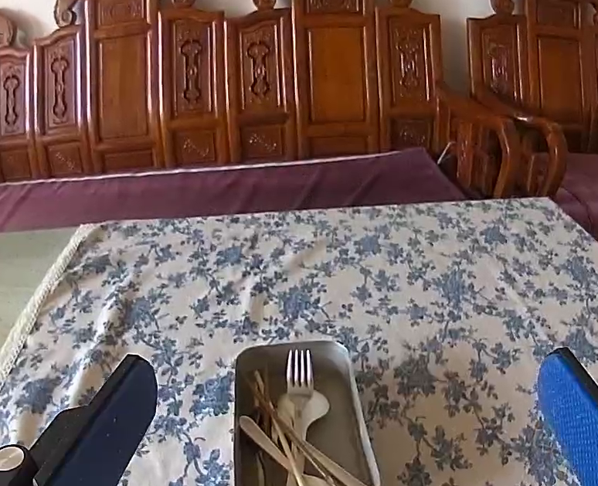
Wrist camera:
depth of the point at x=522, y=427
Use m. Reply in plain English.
Roughly 0.45 meters.
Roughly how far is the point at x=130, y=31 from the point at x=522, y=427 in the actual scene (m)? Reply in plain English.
Around 1.54 meters, point to point.
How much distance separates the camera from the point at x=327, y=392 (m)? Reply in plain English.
Maybe 0.52 meters.
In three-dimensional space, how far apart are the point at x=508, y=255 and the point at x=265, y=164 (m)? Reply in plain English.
Best guess: 0.90 meters.
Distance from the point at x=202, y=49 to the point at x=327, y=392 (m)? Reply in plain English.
1.26 meters or so.
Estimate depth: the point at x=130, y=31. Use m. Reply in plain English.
Maybe 1.40 meters.
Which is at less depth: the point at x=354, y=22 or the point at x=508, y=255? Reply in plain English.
The point at x=508, y=255, by the look of it.
